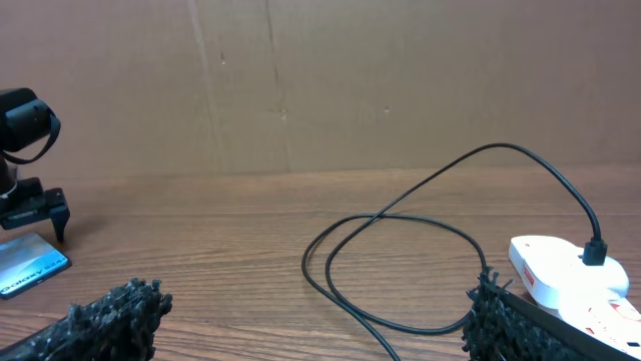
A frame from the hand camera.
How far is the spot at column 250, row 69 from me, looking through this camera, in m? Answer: 0.598 m
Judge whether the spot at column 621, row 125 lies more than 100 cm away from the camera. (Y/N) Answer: N
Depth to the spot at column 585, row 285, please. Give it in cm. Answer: 26.2 cm
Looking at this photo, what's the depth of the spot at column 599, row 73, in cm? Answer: 51.2 cm
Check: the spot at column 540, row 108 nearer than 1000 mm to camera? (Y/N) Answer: Y
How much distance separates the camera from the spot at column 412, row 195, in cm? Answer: 53.1 cm
